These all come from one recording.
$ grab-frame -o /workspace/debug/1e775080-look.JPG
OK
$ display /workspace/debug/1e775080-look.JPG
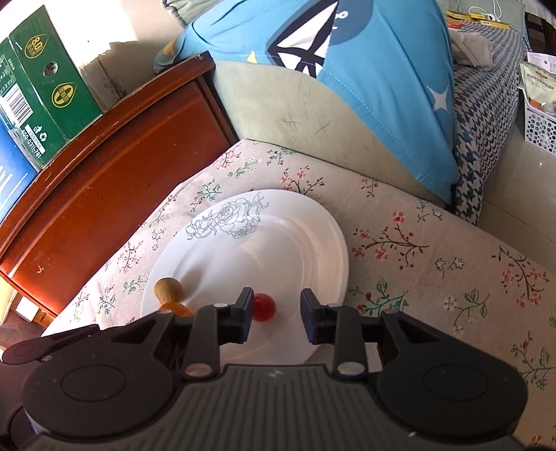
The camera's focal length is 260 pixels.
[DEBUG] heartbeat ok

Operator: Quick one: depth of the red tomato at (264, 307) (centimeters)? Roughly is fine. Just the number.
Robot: 18
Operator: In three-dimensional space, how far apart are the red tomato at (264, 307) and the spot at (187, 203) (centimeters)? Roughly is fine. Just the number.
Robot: 21
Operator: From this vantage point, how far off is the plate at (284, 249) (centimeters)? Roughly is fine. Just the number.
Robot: 22
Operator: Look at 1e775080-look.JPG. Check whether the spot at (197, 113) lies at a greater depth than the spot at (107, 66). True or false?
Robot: False
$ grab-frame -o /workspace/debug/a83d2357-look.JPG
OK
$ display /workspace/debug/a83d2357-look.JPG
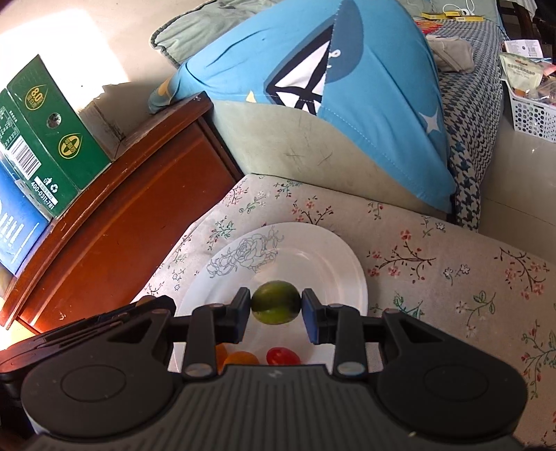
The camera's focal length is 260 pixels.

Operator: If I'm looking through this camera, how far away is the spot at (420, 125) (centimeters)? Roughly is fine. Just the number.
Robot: 16
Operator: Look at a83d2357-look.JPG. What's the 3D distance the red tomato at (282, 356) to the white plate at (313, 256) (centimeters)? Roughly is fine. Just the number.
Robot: 10
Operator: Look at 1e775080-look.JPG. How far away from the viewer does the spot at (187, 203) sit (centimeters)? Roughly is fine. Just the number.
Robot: 33
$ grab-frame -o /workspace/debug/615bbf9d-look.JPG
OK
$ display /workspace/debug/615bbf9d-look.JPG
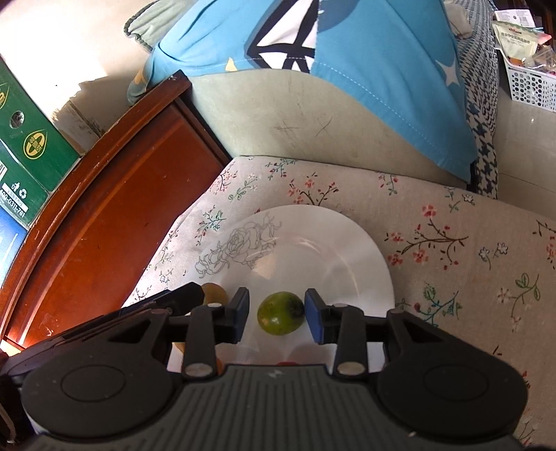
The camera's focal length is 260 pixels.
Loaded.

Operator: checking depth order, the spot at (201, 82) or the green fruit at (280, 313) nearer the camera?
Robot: green fruit at (280, 313)
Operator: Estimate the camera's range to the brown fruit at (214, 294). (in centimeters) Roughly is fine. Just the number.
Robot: 21
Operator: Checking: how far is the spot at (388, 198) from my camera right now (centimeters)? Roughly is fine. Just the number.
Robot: 19
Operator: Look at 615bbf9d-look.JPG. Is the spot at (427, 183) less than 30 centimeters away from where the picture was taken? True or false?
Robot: True
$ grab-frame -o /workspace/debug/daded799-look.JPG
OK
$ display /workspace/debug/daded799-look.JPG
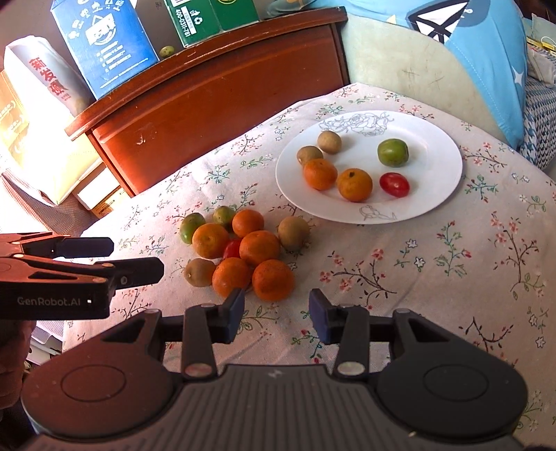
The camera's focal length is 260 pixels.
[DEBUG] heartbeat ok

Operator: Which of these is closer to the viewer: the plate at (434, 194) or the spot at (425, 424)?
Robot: spot at (425, 424)
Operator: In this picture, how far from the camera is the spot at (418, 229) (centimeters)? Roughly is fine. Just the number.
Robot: 19
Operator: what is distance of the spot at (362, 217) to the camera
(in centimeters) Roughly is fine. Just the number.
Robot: 20
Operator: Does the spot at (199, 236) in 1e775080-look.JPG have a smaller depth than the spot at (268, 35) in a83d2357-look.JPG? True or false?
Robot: False
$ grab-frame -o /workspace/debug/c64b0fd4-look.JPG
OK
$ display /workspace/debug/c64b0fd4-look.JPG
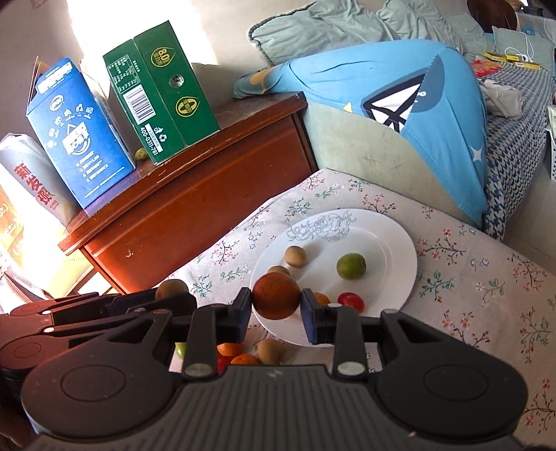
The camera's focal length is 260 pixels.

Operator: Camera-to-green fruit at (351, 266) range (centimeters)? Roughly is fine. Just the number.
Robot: 27
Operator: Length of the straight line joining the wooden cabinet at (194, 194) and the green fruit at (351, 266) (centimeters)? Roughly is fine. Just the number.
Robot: 27
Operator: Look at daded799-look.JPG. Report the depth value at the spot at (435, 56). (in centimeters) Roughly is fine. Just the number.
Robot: 23
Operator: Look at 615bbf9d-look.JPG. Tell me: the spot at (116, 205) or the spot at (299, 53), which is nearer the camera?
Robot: spot at (299, 53)
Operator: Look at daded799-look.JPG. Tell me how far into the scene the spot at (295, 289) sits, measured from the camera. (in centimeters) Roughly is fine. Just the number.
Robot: 19
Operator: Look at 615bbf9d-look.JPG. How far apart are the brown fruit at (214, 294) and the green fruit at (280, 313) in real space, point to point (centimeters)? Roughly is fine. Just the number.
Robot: 8
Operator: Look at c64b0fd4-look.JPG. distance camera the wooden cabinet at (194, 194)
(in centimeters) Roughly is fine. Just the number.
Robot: 41
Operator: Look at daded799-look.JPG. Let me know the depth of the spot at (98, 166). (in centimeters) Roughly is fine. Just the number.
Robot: 43
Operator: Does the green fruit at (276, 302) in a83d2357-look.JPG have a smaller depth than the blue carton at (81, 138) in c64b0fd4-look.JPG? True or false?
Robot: True
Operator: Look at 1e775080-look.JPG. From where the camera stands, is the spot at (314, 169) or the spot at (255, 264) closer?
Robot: spot at (255, 264)
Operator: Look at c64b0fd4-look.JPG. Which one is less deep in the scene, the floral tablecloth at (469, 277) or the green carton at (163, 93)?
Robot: floral tablecloth
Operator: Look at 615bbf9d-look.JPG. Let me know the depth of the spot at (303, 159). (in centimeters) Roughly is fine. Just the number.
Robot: 28
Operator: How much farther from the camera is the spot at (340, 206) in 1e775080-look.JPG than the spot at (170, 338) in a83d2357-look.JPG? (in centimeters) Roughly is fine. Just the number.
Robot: 15
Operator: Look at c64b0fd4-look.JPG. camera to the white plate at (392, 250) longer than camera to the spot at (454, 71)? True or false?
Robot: True
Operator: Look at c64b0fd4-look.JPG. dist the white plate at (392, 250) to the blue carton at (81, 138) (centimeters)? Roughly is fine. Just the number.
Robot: 52
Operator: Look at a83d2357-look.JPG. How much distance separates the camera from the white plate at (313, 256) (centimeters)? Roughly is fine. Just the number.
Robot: 25
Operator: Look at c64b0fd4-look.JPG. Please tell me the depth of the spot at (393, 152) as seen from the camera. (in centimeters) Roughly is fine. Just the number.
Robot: 31
